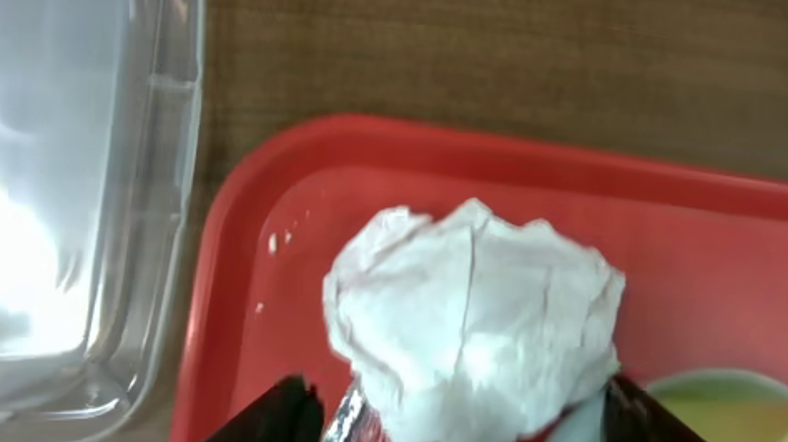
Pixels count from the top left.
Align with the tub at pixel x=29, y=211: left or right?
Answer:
Pretty sure it's left.
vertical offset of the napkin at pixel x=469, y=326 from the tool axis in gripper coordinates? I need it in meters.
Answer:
Move 0.030 meters down.
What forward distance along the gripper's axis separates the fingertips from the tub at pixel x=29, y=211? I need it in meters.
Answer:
Roughly 0.082 meters.
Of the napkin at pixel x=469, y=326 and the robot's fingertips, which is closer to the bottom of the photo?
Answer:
The robot's fingertips are nearer the bottom of the photo than the napkin at pixel x=469, y=326.
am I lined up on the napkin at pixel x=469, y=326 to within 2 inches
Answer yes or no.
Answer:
yes
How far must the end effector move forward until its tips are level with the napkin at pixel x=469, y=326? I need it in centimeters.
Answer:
I'd say 6.0 centimeters.
